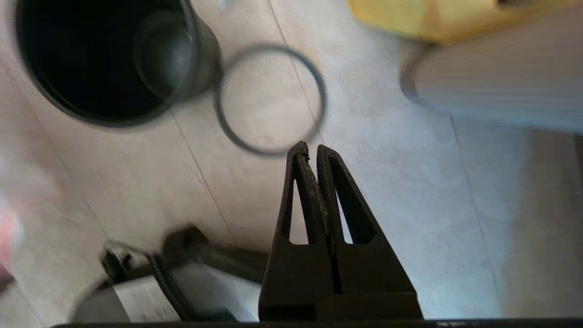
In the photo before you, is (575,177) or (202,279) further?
(575,177)

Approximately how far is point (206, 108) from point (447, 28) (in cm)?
51.9

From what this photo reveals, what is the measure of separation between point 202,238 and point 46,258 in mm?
448

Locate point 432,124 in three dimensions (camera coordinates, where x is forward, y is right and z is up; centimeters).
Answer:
(69.8, 33.8, 9.7)

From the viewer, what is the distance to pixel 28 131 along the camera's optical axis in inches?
27.88

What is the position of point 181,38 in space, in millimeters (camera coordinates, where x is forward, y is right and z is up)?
(646, -243, 282)

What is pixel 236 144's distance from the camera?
2.346 ft

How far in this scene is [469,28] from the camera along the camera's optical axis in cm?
43.1

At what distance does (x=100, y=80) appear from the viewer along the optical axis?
534 millimetres

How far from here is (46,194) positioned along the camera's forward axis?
73.7cm

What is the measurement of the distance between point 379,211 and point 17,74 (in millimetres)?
920

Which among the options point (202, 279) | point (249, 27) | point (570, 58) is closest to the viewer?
point (570, 58)

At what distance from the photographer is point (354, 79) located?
2.216 ft

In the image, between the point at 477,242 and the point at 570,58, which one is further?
the point at 477,242

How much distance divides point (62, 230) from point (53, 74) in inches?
20.34

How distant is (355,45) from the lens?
65.6cm

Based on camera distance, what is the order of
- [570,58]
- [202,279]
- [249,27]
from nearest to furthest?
[570,58] < [202,279] < [249,27]

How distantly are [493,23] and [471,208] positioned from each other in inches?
19.90

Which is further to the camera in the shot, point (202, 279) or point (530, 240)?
point (530, 240)

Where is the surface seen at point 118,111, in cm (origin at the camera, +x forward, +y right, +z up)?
(48.7, -29.0, 8.9)

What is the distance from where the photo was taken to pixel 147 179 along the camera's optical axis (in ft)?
2.42

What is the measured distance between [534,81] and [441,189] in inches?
18.83

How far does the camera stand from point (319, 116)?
0.70 m
